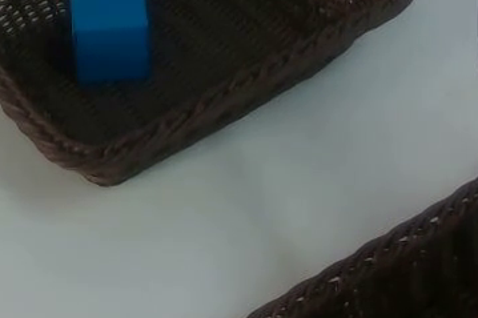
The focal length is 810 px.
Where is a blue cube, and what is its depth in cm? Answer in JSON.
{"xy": [109, 7], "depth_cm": 54.0}
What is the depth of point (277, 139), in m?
0.564
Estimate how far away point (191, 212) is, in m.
0.530
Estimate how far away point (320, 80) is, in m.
0.596
